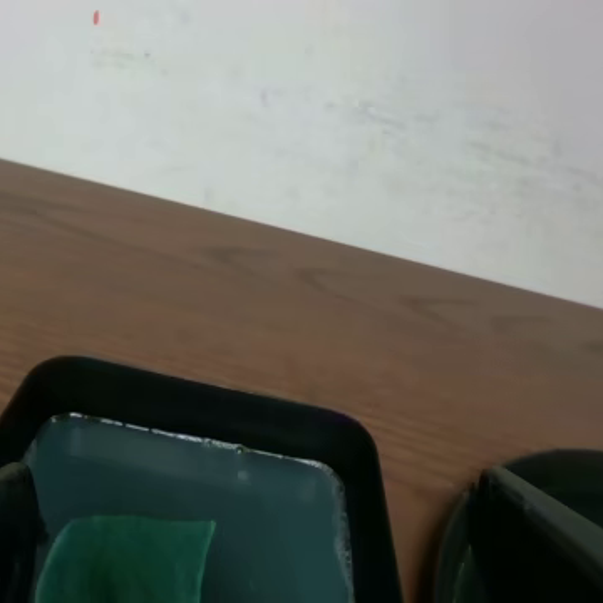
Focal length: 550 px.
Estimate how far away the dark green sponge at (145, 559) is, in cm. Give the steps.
Physical size ≈ 6.3 cm
Endpoints: (47, 559), (205, 559)
Size in the image = 205 − 47 = 158 px
Depth = focal length × physical size ÷ size in the image = 550 × 6.3 ÷ 158 = 21.9 cm
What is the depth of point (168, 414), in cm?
30.9
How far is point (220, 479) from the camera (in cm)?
29.6
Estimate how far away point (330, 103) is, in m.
0.54
